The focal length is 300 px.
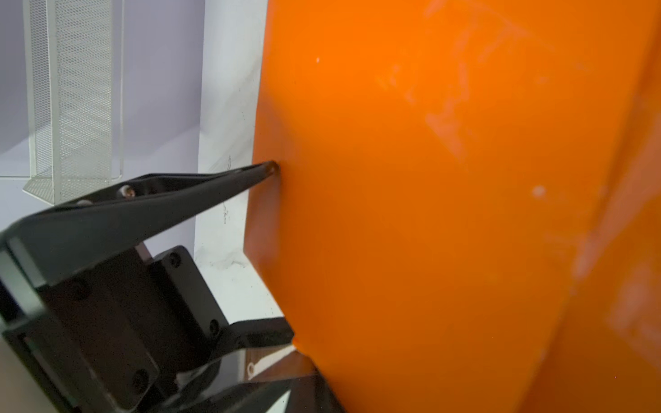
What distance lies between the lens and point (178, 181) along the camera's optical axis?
0.428ft

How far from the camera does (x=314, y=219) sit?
86 millimetres

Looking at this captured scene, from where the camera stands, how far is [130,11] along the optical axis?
46.5 cm

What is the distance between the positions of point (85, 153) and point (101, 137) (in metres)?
0.028

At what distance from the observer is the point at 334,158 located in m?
0.076

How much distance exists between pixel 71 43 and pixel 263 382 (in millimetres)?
428

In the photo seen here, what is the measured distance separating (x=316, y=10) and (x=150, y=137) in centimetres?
56.3

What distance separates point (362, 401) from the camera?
7.1 centimetres

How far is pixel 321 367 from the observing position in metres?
0.083

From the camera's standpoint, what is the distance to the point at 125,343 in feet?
0.374

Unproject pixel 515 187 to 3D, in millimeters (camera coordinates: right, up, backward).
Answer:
(27, 3, -45)

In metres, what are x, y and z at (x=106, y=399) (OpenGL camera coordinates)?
(-0.075, -0.061, -0.104)

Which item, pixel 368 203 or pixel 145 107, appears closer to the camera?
pixel 368 203

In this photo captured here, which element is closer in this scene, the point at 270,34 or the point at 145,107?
the point at 270,34

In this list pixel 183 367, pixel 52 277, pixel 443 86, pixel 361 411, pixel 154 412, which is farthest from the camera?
pixel 183 367

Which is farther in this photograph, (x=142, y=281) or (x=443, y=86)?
(x=142, y=281)

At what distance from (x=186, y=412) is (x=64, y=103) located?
39.4 centimetres

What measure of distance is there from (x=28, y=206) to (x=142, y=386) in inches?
21.14

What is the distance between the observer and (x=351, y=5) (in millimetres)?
69

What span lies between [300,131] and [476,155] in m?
0.057

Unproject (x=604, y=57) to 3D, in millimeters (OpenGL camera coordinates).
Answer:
(34, 17, -38)

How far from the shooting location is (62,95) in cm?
34.2

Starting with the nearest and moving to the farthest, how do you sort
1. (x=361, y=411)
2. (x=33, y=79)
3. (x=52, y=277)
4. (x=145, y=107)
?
(x=361, y=411)
(x=52, y=277)
(x=33, y=79)
(x=145, y=107)
